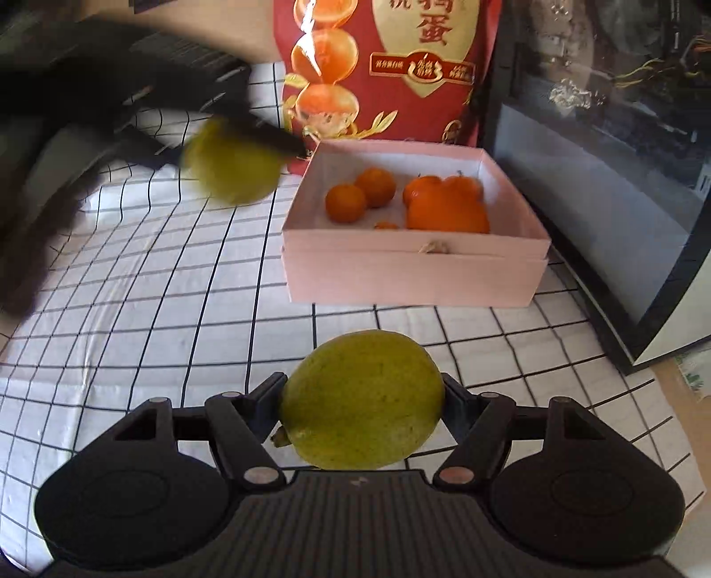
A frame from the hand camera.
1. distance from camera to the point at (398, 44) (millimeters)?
275mm.
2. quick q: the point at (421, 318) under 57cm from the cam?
Yes.
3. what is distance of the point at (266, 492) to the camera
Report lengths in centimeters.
5.2cm.
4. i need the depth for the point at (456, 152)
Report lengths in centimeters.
34.6cm.
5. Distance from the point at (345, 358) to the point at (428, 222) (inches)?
7.0in.
